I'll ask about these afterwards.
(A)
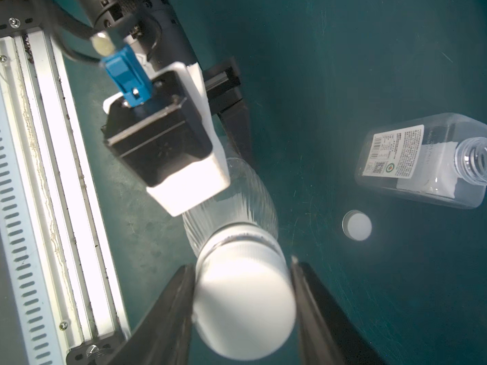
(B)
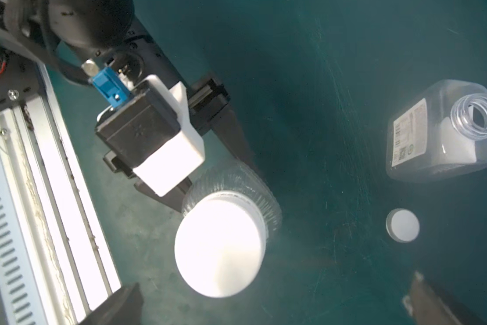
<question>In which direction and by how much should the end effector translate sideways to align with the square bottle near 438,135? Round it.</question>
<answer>Roughly 16 centimetres right.</answer>
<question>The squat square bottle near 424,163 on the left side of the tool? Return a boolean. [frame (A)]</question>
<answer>false</answer>
